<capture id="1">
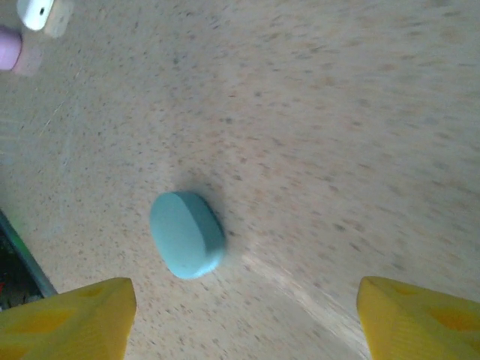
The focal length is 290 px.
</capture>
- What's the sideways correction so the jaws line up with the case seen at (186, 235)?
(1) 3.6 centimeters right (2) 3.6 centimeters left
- 2
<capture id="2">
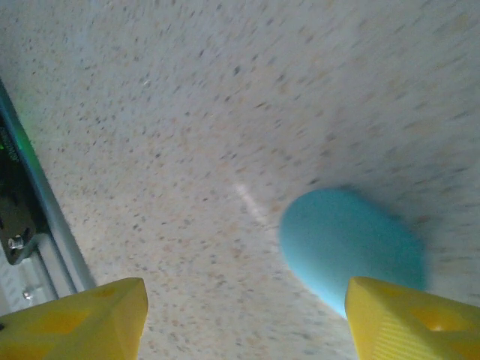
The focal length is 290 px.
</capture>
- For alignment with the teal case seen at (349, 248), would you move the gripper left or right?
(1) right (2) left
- 1
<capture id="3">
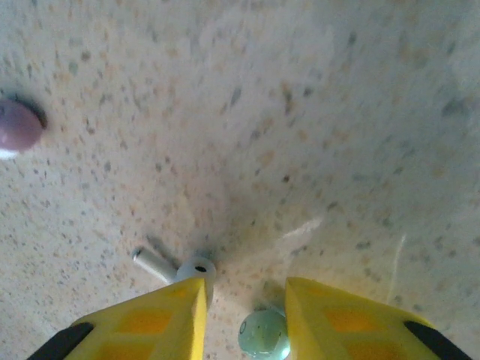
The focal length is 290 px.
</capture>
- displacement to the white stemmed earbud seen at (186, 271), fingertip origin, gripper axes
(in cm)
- 1.9 centimeters left, 0.3 centimeters up, 0.6 centimeters forward
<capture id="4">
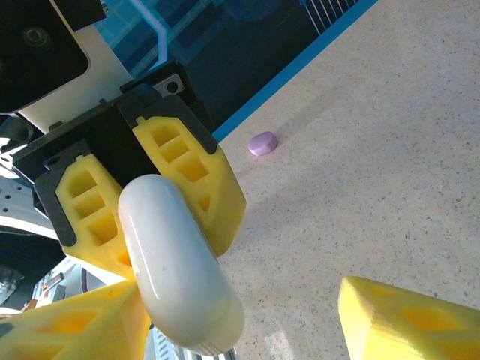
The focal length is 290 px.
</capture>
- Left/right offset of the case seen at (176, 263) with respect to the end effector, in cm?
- 1.8 centimeters left
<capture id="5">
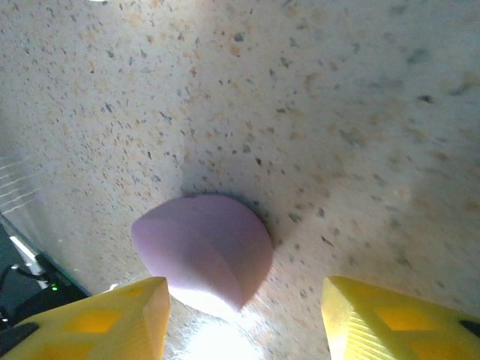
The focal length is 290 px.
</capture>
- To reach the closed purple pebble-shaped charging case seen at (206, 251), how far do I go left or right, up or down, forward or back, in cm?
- 1.2 centimeters left, 1.3 centimeters up, 0.4 centimeters forward
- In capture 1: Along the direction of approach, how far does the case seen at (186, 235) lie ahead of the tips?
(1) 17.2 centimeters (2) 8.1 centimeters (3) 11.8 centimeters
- 2
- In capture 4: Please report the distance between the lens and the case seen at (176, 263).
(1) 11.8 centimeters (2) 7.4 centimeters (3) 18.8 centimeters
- 2
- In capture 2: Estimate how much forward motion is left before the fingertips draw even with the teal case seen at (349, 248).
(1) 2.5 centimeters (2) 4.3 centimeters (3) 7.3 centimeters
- 1
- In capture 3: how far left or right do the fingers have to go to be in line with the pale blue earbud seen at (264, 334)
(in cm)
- 0.6 centimeters right
